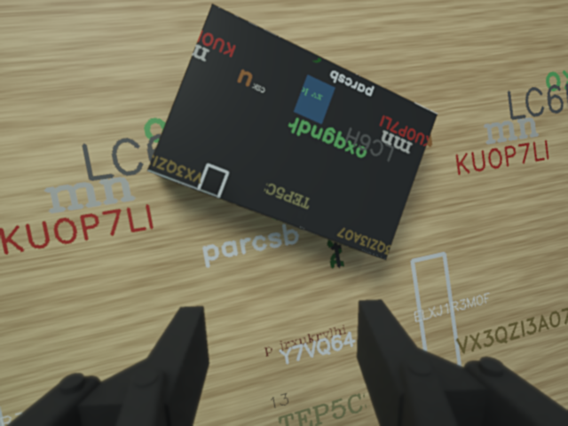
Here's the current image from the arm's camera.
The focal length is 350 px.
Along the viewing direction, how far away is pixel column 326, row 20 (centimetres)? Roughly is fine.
23 centimeters
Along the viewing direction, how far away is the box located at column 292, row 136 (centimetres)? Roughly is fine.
19 centimeters
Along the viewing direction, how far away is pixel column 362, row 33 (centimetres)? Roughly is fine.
23 centimeters
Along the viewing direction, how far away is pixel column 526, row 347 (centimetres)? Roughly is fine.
27 centimeters
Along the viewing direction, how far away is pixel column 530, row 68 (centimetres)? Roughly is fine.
26 centimeters
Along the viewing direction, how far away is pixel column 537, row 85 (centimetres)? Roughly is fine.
26 centimeters
